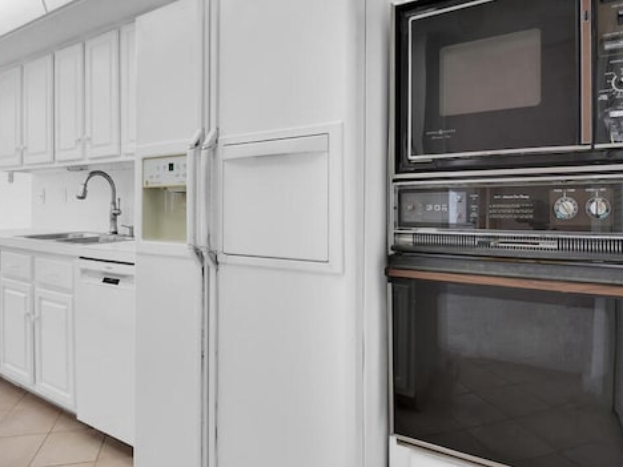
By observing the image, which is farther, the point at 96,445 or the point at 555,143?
the point at 96,445

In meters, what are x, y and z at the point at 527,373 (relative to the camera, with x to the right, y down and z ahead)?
(0.55, 0.35, 1.31)

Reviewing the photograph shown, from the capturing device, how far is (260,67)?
4.80ft

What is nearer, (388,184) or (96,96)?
(388,184)

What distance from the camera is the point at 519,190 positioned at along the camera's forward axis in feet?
4.26

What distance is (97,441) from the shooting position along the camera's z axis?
2533 mm

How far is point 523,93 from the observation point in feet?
4.16

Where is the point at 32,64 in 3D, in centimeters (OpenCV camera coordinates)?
(-217, -131, 368)

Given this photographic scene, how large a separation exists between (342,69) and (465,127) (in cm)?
37

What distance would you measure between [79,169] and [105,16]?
1.25m

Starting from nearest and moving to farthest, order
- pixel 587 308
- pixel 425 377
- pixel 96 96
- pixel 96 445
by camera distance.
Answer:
1. pixel 587 308
2. pixel 425 377
3. pixel 96 445
4. pixel 96 96

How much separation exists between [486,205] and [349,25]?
0.61 metres

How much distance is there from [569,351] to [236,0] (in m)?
1.36

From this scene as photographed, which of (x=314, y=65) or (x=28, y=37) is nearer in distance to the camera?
(x=314, y=65)

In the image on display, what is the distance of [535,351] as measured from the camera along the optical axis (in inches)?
50.9

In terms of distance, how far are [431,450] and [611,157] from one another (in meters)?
0.92

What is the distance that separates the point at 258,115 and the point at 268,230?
35cm

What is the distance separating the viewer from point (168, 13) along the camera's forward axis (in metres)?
1.68

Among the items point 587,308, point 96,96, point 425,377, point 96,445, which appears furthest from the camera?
point 96,96

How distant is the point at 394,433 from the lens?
1.52 meters

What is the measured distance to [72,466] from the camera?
90.3 inches

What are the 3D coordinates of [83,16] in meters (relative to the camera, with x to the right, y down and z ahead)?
(-1.46, -1.39, 3.02)

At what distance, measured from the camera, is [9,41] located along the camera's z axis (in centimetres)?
355
